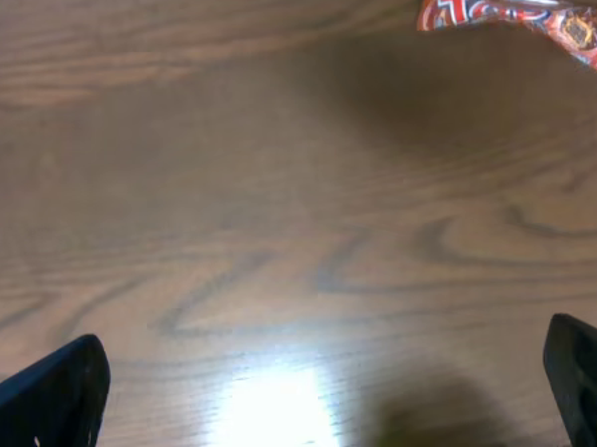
Query: For alignment with the red candy bar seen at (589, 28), what lateral step should the arm take? Tell me briefly.
Result: From here, 22.6 centimetres to the right.
Query: In the gripper's own coordinates, how far up or down is the red candy bar from its approach axis? Answer in a sentence.
Result: Go 5.7 centimetres up.
Query: Along the gripper's pointing direction, how far is the fingertip plane from the red candy bar? Tell me briefly.
Result: 31.5 centimetres ahead.
